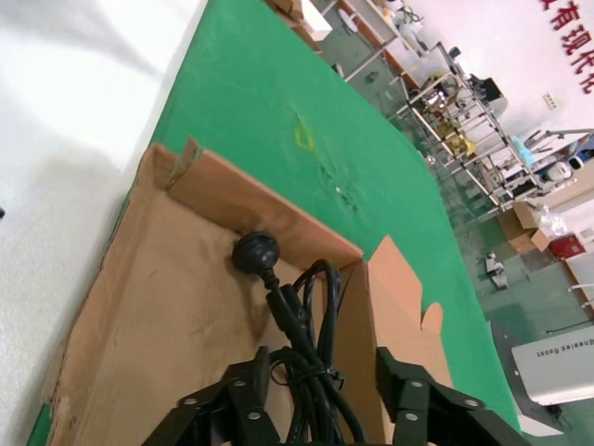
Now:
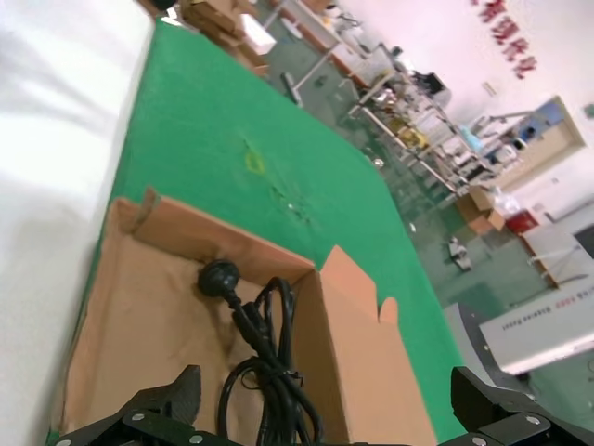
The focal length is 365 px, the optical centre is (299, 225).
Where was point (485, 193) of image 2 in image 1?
[531, 211]
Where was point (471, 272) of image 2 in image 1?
[507, 292]
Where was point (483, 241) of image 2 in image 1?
[522, 260]
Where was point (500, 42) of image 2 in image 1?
[569, 52]
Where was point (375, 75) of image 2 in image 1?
[428, 76]
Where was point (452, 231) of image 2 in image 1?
[490, 246]
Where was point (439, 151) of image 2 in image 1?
[486, 162]
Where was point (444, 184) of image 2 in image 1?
[487, 196]
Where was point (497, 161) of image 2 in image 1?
[548, 178]
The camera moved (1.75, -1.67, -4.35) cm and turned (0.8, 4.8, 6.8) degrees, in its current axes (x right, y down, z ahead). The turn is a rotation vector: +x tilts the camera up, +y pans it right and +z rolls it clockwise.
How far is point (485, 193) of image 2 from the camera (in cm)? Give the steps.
Same point in image 1: (531, 211)
Lens distortion: small
Without the rotation = (531, 211) rotated by (-0.8, -4.8, -6.8) degrees = (487, 192)
Shift in x = 487 - 485 = 2 px, too small to triangulate
Depth by eye ≈ 512.8 cm
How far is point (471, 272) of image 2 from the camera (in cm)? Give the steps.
Same point in image 1: (507, 292)
Lens distortion: small
Without the rotation = (507, 292) rotated by (-0.8, -4.8, -6.8) degrees = (475, 272)
Shift in x = 475 - 471 = 4 px, too small to triangulate
Depth by eye ≈ 382.5 cm
